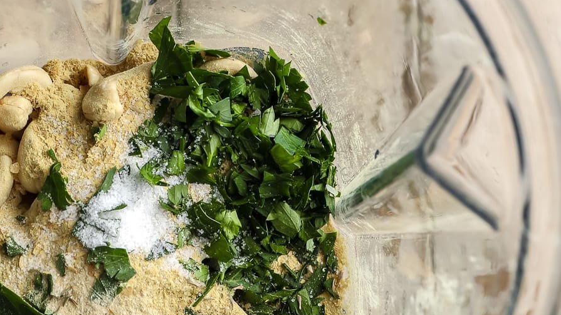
Q: From this photo, how wide is the salt pile?
1) 1.8 inches
2) 1.0 inches
3) 0.5 inches
A: 2
Q: Could you estimate how far the chopped parsley at <247, 178> is from the camera?
1) 20.7 inches
2) 29.8 inches
3) 14.4 inches
4) 10.0 inches
A: 3
Q: Work out how far the salt pile is from the camera's viewpoint.
1) 25.3 inches
2) 45.0 inches
3) 14.2 inches
A: 3
